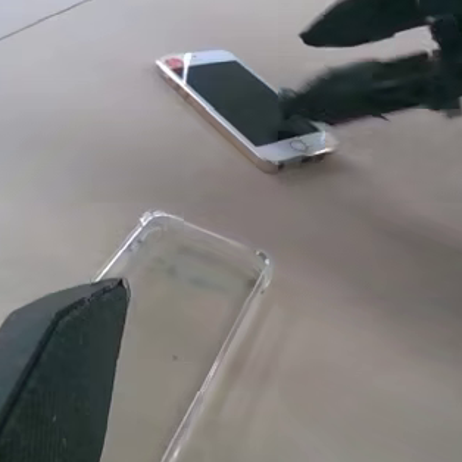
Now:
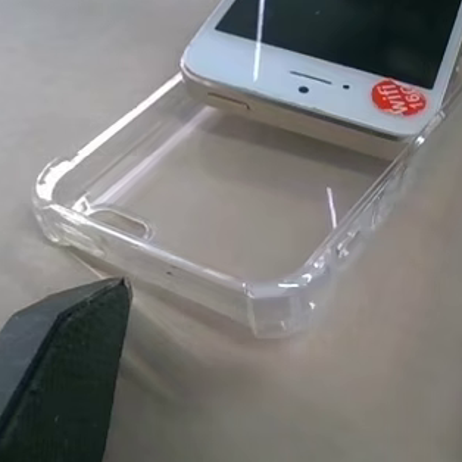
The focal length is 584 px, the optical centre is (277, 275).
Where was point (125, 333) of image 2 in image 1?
on the gripper
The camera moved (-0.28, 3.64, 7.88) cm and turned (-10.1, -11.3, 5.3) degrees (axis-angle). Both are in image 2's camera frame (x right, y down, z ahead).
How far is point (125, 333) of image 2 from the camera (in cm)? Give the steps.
In image 1: it moves with the camera, so can't triangulate
Depth ≈ 10.1 cm
